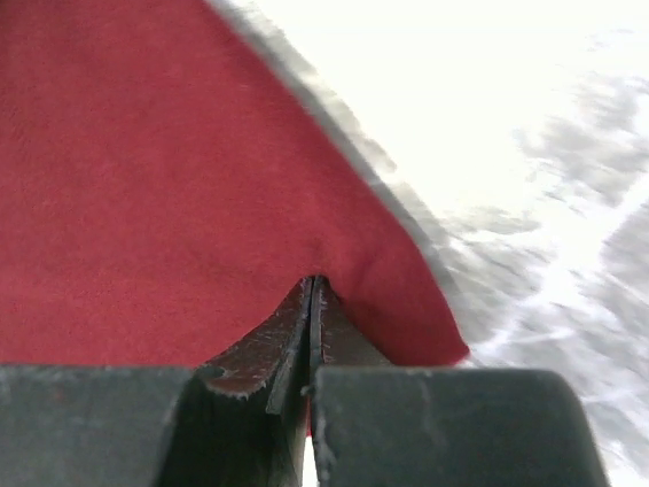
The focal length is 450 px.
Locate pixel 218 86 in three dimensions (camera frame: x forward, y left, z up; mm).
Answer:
(138, 33, 48)

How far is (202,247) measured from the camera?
157 mm

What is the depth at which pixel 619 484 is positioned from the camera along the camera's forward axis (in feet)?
0.46

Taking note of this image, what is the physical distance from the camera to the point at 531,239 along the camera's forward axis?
0.400 feet

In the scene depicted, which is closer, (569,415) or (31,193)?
(569,415)

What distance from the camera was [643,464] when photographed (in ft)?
0.44

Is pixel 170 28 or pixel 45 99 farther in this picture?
pixel 45 99

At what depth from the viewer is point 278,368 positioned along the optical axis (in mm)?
78

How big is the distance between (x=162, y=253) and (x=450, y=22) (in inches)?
4.72

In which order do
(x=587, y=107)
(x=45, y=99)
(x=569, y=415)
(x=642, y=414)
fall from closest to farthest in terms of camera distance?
(x=569, y=415), (x=587, y=107), (x=642, y=414), (x=45, y=99)

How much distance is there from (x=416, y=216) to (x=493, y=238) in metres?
0.02

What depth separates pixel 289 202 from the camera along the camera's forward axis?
0.464 feet

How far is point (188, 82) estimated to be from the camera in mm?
141

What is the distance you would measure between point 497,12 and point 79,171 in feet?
0.48

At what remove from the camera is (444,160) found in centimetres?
12.3

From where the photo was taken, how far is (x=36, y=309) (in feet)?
0.62

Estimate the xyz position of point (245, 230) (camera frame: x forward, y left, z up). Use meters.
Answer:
(0.150, 0.026, 0.004)

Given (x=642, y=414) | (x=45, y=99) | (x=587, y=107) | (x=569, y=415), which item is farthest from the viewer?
(x=45, y=99)

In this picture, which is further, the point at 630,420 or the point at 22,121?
the point at 22,121

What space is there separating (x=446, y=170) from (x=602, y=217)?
41 millimetres

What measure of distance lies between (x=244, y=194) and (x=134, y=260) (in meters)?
0.06

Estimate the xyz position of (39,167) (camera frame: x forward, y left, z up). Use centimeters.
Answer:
(17.1, 10.9, 2.9)

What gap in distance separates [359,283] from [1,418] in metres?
0.11
